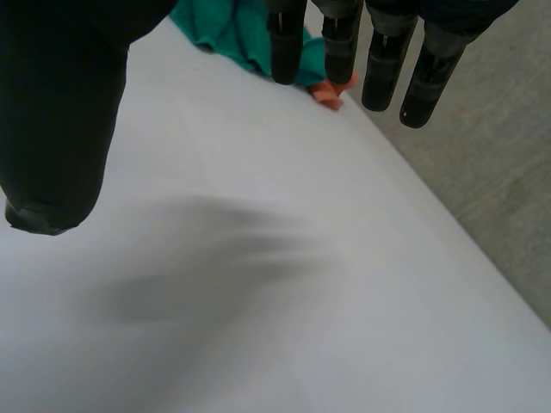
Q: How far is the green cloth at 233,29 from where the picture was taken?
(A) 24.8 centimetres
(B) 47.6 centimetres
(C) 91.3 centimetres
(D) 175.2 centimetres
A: B
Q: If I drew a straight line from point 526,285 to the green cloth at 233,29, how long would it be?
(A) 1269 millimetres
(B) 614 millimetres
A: B
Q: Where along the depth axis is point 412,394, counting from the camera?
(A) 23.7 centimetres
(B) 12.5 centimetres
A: A
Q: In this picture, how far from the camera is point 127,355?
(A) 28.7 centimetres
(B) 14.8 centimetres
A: B
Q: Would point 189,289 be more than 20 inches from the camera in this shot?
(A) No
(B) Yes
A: A
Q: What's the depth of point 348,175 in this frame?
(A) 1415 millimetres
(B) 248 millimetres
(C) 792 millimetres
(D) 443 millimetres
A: D
